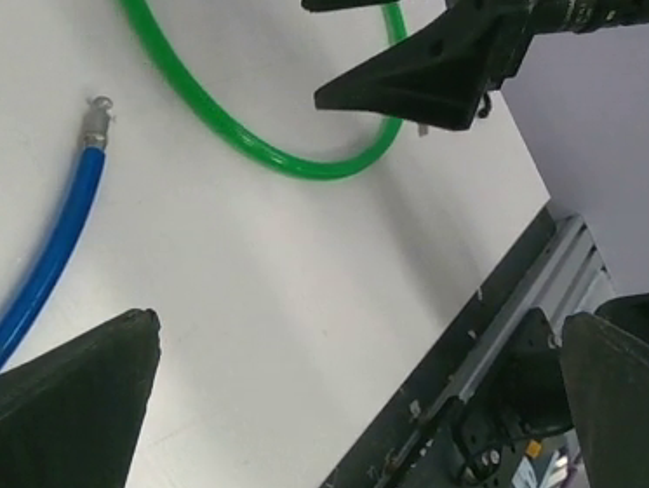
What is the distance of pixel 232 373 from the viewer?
1.235 feet

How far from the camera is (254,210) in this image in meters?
0.423

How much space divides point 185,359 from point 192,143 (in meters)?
0.127

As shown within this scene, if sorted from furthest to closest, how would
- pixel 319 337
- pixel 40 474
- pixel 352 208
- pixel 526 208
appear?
1. pixel 526 208
2. pixel 352 208
3. pixel 319 337
4. pixel 40 474

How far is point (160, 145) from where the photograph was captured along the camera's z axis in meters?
0.386

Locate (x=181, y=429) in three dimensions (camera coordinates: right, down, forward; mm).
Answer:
(-71, 93, 345)

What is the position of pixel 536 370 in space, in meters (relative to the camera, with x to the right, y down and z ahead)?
(0.174, 0.104, 0.544)

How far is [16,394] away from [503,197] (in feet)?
2.042

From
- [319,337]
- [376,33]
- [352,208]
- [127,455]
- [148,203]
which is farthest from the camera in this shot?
[376,33]

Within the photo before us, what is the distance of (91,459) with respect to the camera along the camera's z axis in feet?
0.385

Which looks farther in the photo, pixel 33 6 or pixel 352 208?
pixel 352 208

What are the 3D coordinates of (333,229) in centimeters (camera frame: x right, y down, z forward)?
(0.7, -1.0, 47.2)

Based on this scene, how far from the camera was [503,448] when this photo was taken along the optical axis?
1.739 ft

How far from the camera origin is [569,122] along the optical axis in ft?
2.534

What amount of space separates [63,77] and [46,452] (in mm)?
292

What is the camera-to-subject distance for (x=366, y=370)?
1.496ft

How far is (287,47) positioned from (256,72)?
0.147 ft

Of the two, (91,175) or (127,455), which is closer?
(127,455)

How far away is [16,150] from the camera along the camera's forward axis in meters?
0.325

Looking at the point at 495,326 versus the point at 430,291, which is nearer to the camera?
the point at 430,291

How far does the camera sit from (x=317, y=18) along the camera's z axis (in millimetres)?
528

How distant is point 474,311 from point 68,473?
1.717ft

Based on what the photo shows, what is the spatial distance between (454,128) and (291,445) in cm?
20.1
